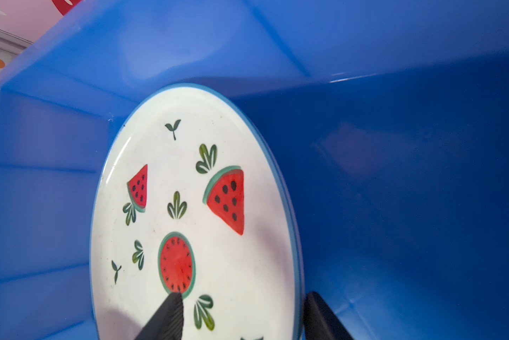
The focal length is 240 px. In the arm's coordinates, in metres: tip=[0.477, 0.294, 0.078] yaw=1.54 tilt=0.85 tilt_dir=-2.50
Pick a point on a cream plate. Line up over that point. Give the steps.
Cream plate: pixel (194, 223)
Spot straight below the gripper: (268, 292)
Offset right in the picture ≈ -0.056 m
Offset up in the picture ≈ 0.029 m
Picture right, in the arm's axes = (cos(yaw), sin(yaw)) = (cos(1.54), sin(1.54)) = (0.031, 1.000)
Picture up, in the arm's axes = (-sin(yaw), cos(yaw)) = (-1.000, 0.031)
Move = offset right × picture right + offset up × picture up = -0.056 × (0.031, 1.000) + 0.029 × (-1.000, 0.031) = (-0.031, -0.055) m
New position = tip + move = (0.477, 0.294) + (-0.031, -0.055) = (0.446, 0.239) m
Length of the move = √((-0.031)² + (-0.055)²) = 0.063 m
Already lined up (within 0.02 m)? 0.063 ≥ 0.02, so no
